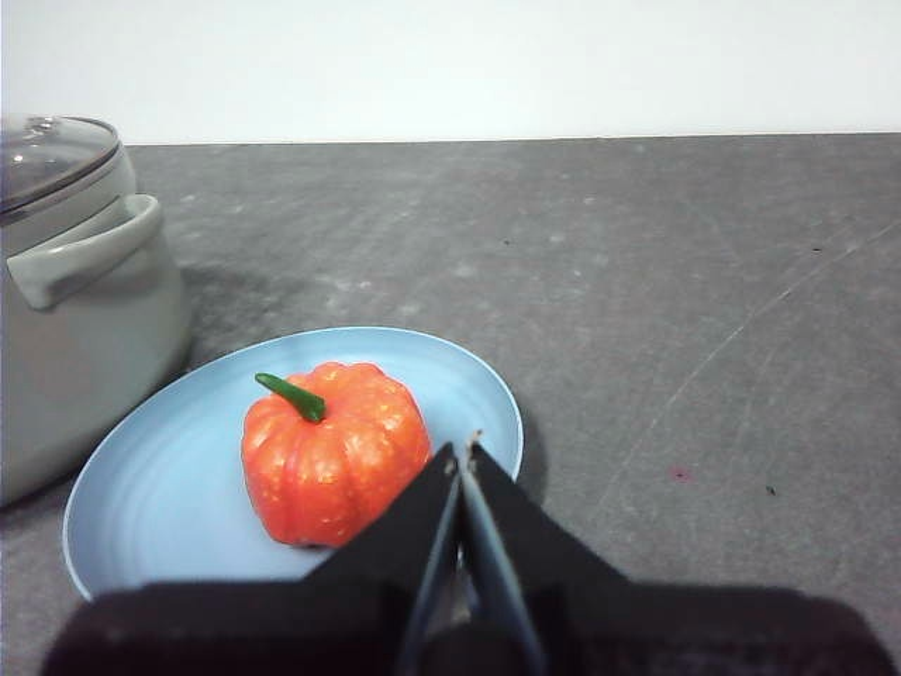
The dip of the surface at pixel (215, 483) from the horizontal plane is 3°.
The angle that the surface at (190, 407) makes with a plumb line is 42°.
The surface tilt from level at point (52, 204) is 73°.
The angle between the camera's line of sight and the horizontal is 33°.
